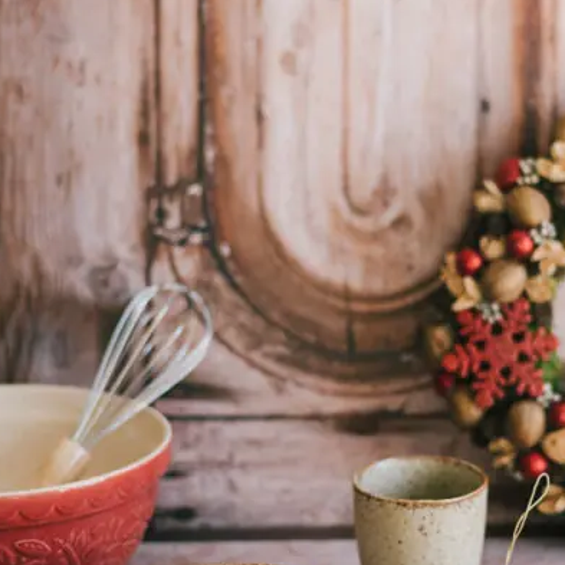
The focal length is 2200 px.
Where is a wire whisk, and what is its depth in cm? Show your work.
Position in the image: (135, 370)
Endpoints: (48, 485), (196, 292)
Size in the image = sqrt((196 - 48)^2 + (485 - 292)^2) = 243 px
Physical size ≈ 14.6 cm
Distance from the camera = focal length * physical size / size in the image = 2200 * 14.6 / 243 = 132.2 cm
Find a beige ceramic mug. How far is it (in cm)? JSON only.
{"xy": [420, 536], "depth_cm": 117.7}
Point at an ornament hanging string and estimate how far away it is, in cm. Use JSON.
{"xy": [521, 528], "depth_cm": 130.9}
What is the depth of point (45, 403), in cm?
129.7
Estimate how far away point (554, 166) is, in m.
1.279
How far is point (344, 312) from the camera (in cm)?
133.6
